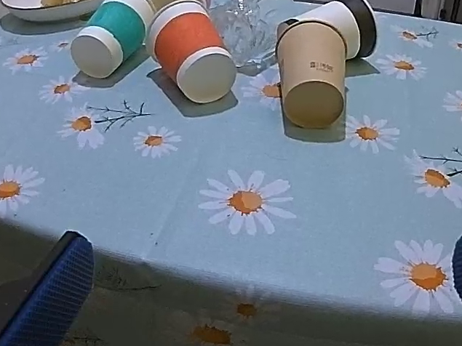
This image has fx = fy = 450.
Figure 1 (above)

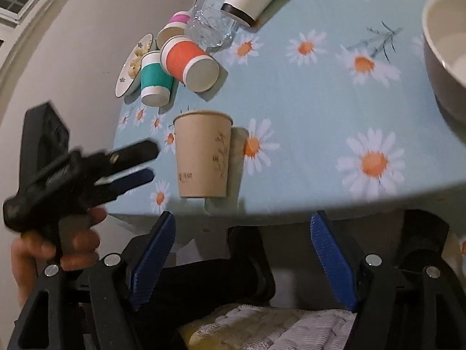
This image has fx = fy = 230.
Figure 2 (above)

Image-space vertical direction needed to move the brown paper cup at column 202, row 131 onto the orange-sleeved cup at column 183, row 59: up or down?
Up.

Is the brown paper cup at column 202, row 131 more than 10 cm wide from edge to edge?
No.

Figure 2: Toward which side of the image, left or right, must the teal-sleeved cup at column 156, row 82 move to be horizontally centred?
Right.

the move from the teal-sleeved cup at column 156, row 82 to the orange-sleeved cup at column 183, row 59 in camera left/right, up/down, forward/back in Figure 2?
Right by 7 cm, then up by 1 cm, then back by 8 cm.

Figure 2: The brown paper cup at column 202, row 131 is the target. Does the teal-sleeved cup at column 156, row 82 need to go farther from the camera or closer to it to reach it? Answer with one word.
Closer.

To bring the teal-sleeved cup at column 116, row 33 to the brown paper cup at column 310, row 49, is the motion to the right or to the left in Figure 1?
Right.

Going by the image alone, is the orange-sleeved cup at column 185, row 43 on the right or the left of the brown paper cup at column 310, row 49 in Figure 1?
Left.

